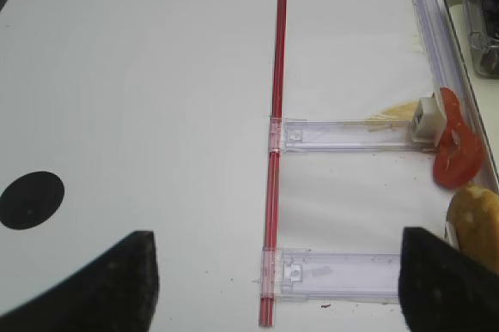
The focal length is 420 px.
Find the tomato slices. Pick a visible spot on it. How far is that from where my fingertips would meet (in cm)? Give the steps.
Where the fingertips would meet: at (279, 258), depth: about 12.1 cm
Tomato slices: at (455, 147), depth: about 36.9 cm
Ahead = object depth - fingertip depth = 36.9 - 12.1 = 24.8 cm
Right of the fingertips: about 15.6 cm
Down from the fingertips: about -4.0 cm
Distance = sqrt(ahead^2 + right^2 + down^2) = sqrt(24.8^2 + 15.6^2 + (-4.0)^2) = 29.6 cm
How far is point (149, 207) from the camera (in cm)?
37.9
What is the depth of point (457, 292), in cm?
8.7
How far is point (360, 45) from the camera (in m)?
0.472
